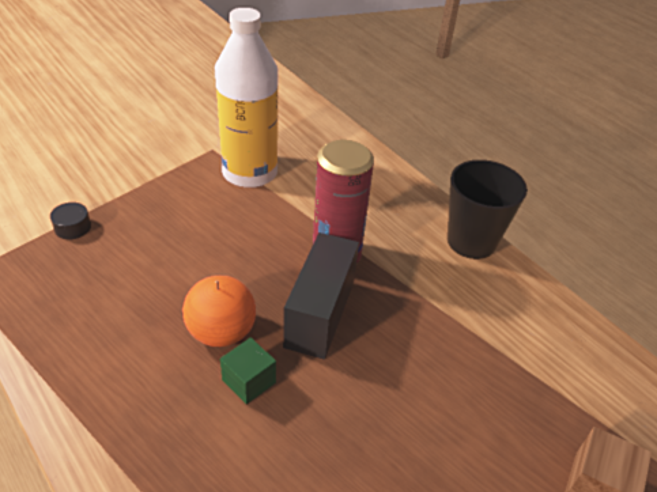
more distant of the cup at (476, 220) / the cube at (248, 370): cup
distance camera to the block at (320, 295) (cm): 58.4
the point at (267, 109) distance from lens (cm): 71.2
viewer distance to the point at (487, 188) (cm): 71.7
